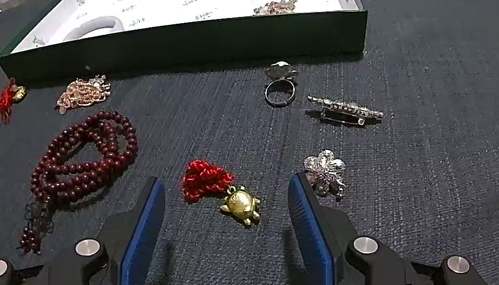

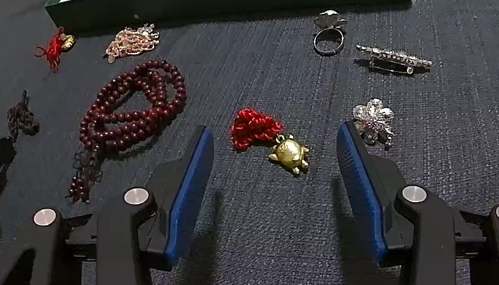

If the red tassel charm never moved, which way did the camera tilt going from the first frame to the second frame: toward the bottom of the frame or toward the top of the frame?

toward the bottom of the frame

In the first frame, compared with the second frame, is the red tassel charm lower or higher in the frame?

lower

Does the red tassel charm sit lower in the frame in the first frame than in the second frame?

yes

